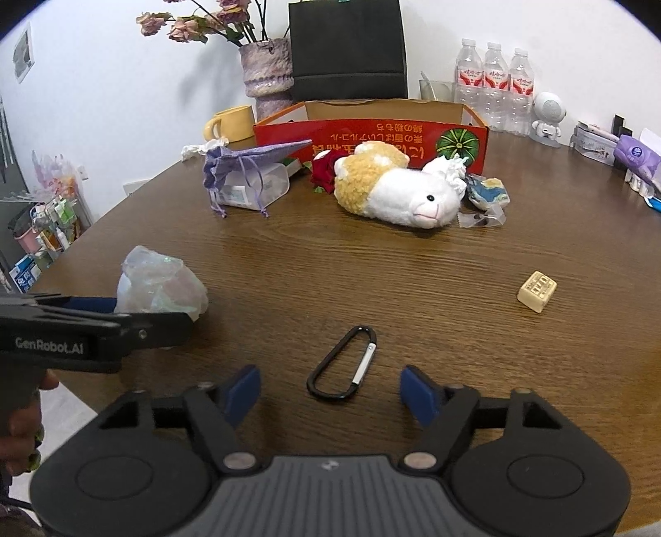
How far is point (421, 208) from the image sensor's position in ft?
0.79

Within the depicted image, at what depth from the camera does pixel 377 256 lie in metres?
0.25

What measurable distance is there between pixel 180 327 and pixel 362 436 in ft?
0.39

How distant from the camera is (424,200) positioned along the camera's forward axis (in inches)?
9.51

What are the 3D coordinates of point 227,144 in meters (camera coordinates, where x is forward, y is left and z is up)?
(0.607, 0.234, 0.346)

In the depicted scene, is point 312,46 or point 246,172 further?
point 312,46

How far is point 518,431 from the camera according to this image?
0.06m

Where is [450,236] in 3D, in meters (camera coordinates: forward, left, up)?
(0.266, -0.110, 0.057)

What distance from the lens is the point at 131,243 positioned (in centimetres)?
33.7

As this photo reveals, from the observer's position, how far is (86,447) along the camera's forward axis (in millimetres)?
47

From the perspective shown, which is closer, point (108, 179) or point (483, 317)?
point (483, 317)

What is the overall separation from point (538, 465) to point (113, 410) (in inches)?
4.23

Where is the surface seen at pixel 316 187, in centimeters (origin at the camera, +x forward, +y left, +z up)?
(36.6, 1.8, 13.6)

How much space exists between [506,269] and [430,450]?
0.21m

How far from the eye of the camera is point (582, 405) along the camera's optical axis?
0.434 feet

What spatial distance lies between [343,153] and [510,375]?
29.1 centimetres

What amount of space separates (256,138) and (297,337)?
0.34 m

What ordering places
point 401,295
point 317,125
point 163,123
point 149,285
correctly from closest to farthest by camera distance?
point 149,285 < point 401,295 < point 317,125 < point 163,123

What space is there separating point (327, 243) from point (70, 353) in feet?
0.73

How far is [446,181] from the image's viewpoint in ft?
0.82

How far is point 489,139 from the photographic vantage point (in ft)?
1.70

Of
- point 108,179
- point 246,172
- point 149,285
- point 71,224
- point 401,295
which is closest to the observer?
point 149,285

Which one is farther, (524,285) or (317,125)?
(317,125)
